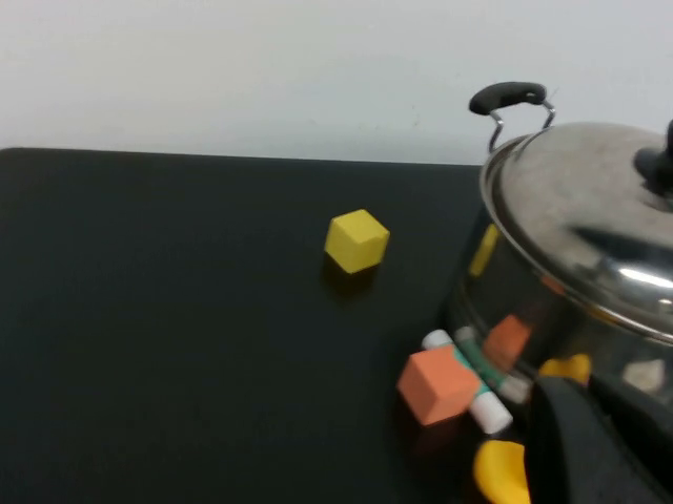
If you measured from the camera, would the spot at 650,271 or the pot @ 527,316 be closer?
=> the spot at 650,271
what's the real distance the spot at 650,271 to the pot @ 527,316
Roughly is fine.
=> 3 inches
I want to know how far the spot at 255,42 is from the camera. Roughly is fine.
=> 23 inches
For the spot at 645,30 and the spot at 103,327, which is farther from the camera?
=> the spot at 645,30
